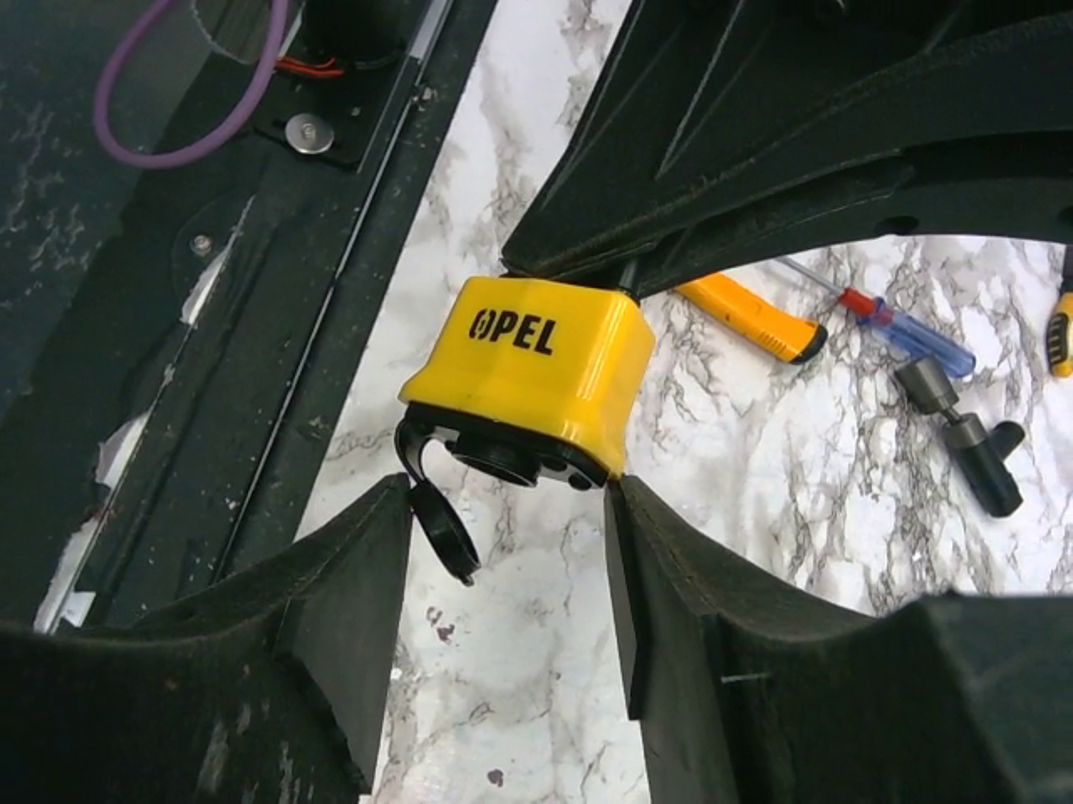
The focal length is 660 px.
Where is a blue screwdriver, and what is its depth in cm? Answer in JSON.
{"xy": [889, 322], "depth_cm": 49.3}
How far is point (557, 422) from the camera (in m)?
0.123
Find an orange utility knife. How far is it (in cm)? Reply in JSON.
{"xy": [795, 339], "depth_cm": 45.4}
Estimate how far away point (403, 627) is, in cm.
35.6
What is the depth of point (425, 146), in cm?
45.3
